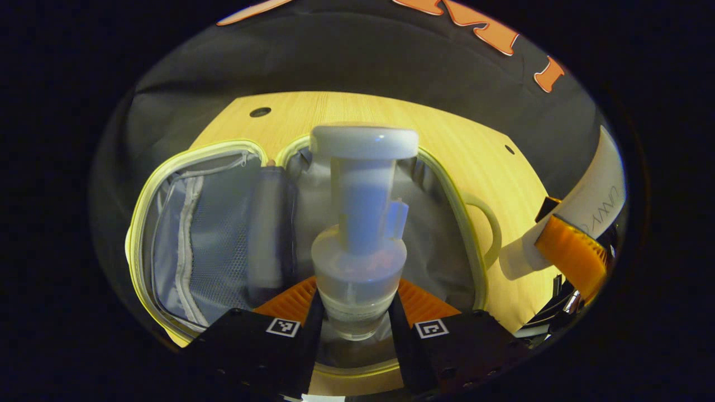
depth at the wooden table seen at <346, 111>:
40.1 centimetres
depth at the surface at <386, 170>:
6.2 centimetres
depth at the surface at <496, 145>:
48.5 centimetres
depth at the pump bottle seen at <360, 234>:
7.4 centimetres
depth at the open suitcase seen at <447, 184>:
21.0 centimetres
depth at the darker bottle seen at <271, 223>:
14.8 centimetres
